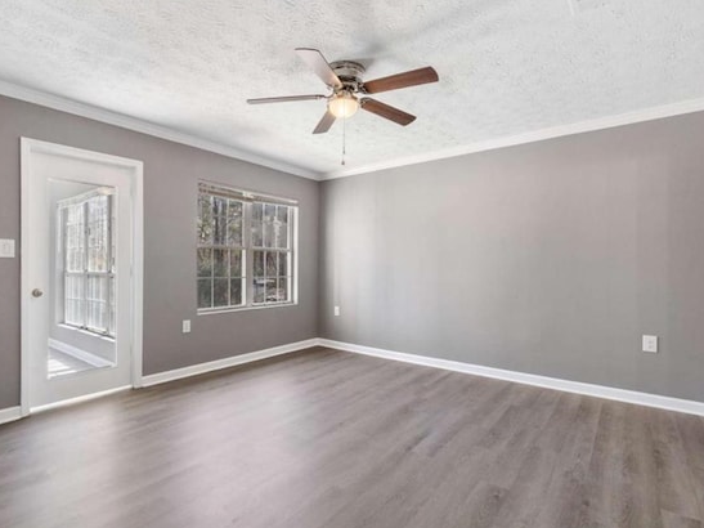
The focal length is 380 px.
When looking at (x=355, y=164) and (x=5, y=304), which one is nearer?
(x=5, y=304)

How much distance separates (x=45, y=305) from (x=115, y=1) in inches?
91.6

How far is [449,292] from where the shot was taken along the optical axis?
4364mm

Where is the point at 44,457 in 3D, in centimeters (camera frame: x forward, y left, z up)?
(220, 183, -115)

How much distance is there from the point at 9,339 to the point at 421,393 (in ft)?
10.9

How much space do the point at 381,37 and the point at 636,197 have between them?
264 cm

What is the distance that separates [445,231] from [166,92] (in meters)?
3.06

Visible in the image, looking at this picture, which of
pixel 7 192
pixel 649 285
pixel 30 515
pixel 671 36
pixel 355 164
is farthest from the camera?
pixel 355 164

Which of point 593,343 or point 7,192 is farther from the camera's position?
point 593,343

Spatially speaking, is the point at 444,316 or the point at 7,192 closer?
the point at 7,192

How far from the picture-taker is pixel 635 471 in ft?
7.42

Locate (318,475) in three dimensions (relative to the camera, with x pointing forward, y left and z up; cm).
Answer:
(212, 19, -117)

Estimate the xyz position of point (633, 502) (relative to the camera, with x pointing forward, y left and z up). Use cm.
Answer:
(197, -139, -118)

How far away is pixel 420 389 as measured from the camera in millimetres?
3643

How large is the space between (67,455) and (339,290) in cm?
353

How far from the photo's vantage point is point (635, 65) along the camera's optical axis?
255 centimetres

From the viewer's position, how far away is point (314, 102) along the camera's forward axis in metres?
3.04

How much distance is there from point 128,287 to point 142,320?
329 mm

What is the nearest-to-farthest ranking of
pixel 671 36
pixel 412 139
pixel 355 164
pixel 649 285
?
pixel 671 36 → pixel 649 285 → pixel 412 139 → pixel 355 164

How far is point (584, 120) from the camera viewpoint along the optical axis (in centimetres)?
353

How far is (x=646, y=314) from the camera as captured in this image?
3346 mm

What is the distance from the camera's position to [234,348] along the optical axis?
4.39 meters

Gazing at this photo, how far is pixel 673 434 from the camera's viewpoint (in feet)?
9.09
